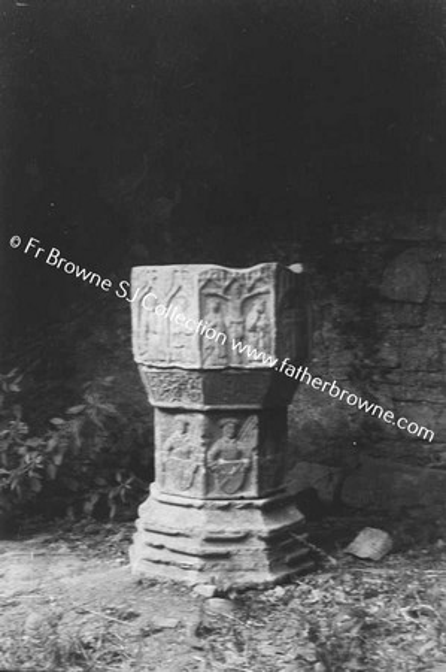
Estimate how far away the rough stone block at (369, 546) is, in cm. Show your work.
Edge pixels: (346, 547), (392, 547)
Physical size ≈ 21.8 cm
Apparent size = 392 − 346 = 46 px
Focal length ≈ 910 px
Distance = focal length × physical size ÷ apparent size = 910 × 21.8 ÷ 46 = 431.3 cm
